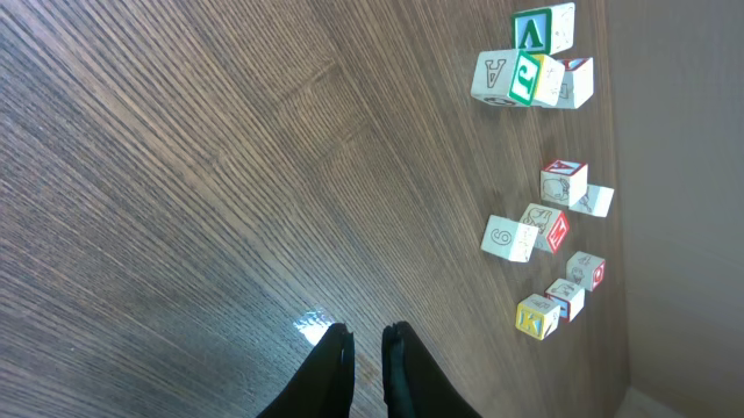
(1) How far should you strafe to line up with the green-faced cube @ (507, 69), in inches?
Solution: right by 3.4 inches
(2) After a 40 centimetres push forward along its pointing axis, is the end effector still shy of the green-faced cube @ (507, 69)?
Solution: nope
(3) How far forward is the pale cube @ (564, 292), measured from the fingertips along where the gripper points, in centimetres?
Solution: 25.3 centimetres
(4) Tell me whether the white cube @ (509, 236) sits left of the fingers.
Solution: nope
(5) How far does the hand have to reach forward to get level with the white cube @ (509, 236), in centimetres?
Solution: 18.3 centimetres
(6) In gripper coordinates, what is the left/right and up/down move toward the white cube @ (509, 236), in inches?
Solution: right by 4.2 inches / down by 2.9 inches
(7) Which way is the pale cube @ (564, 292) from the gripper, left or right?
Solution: right
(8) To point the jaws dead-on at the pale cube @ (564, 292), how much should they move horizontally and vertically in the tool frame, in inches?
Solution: right by 8.1 inches / down by 7.3 inches
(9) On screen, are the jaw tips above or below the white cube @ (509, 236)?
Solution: below
